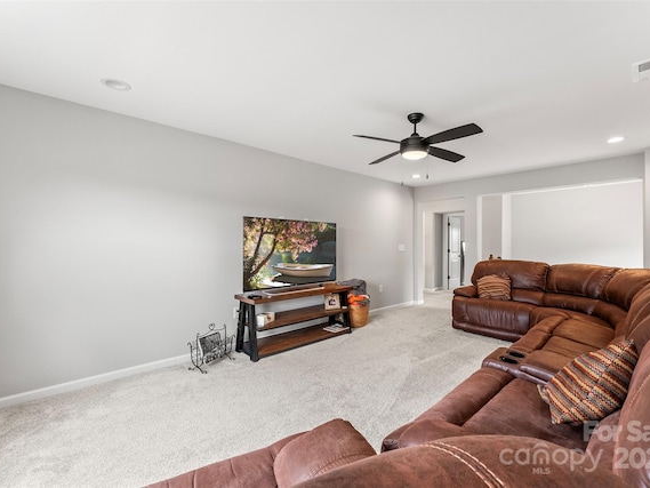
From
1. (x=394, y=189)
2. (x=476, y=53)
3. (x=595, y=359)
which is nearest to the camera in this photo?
(x=595, y=359)

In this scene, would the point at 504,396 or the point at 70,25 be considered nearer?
the point at 504,396

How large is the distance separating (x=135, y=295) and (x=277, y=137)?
219 centimetres

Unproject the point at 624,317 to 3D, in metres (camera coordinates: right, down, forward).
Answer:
(2.80, 0.68, 2.74)

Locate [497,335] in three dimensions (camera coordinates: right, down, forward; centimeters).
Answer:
(223, 117, 383)

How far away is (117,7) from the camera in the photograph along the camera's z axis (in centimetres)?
163

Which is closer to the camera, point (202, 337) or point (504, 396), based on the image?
point (504, 396)

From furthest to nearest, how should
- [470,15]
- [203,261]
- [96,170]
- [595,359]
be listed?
[203,261] > [96,170] > [470,15] > [595,359]

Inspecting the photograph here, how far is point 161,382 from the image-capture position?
2821 millimetres

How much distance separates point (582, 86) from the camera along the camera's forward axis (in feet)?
7.45

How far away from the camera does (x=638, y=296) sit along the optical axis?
7.80ft

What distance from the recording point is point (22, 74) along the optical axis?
2282 millimetres

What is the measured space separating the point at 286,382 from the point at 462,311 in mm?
2693

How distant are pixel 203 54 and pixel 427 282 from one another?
7.54 meters

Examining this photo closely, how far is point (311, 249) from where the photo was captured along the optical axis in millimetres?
4139

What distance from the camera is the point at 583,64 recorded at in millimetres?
2000

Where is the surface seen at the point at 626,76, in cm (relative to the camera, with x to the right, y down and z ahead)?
(218, -121, 211)

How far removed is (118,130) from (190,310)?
189 centimetres

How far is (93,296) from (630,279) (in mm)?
5102

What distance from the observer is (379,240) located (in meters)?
5.52

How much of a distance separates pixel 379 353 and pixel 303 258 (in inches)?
60.0

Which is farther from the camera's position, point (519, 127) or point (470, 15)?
point (519, 127)

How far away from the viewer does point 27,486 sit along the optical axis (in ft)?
5.47
